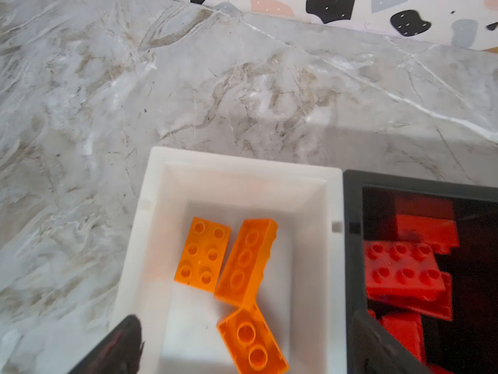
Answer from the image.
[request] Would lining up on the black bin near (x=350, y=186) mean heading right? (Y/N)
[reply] Y.
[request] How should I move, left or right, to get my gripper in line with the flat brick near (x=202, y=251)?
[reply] Left.
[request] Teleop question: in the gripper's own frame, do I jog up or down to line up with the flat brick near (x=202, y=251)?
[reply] Down.
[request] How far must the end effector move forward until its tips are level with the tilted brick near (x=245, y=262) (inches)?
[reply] 3.1 in.
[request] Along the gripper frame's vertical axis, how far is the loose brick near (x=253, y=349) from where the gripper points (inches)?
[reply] Down: 3.3 in.
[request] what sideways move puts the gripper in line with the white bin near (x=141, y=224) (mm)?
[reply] Left: 57 mm.
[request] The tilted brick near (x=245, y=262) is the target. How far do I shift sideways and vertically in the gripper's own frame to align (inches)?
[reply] Right: 0.1 in / down: 1.5 in.
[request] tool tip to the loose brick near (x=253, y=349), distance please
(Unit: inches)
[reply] 3.8 in.
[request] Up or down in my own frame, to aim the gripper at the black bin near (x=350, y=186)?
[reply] Up.
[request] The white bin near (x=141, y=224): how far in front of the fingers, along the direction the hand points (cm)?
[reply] 5.6 cm.
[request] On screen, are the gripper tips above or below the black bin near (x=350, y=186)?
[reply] Below.
